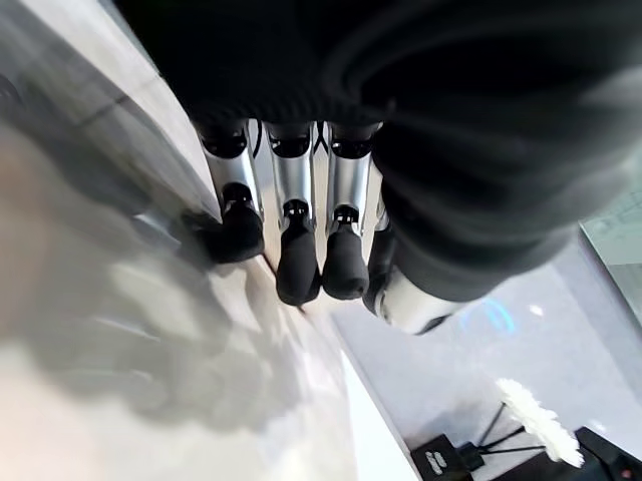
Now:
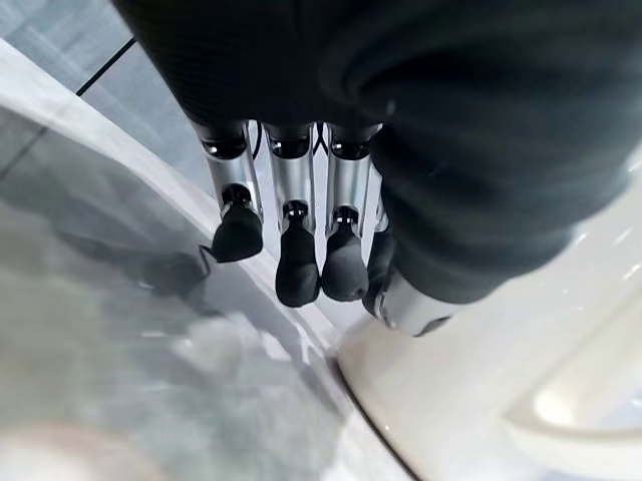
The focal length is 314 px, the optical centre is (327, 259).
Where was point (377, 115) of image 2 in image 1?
on the gripper
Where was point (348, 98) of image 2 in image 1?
on the gripper
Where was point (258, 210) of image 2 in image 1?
on the gripper
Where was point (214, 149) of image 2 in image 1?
on the gripper
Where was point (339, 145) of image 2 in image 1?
on the gripper
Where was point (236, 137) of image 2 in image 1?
on the gripper
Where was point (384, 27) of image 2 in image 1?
on the gripper
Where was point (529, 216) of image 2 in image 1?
on the gripper
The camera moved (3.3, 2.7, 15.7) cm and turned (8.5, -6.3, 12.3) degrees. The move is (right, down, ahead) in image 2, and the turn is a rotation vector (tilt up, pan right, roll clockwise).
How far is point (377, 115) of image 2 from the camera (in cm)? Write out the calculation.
Same point in image 1: it moves with the camera, so can't triangulate
Estimated depth ≈ 5.9 cm
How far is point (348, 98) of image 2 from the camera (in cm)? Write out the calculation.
Same point in image 1: it moves with the camera, so can't triangulate
Estimated depth ≈ 6.0 cm
